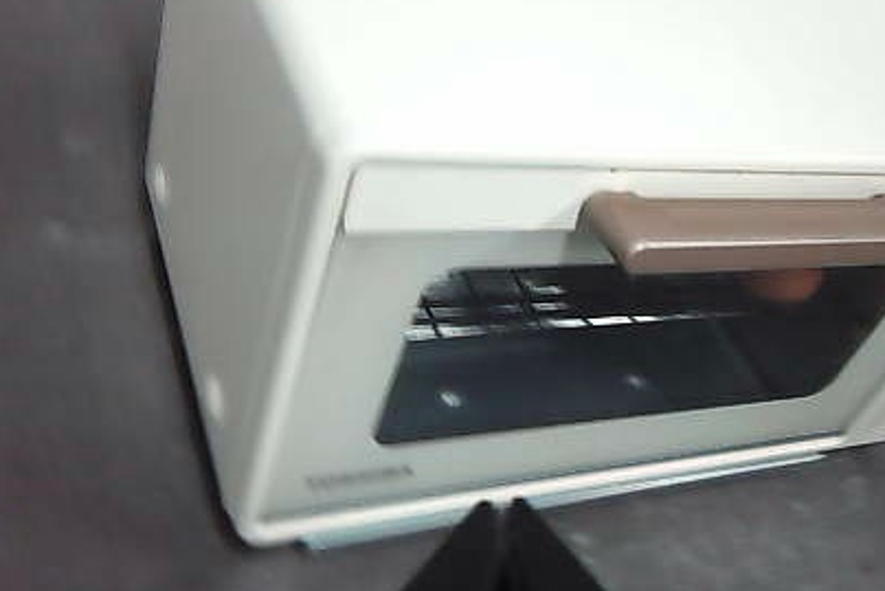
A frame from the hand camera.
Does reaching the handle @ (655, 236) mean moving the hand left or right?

right

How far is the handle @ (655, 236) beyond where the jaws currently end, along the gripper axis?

0.167 metres

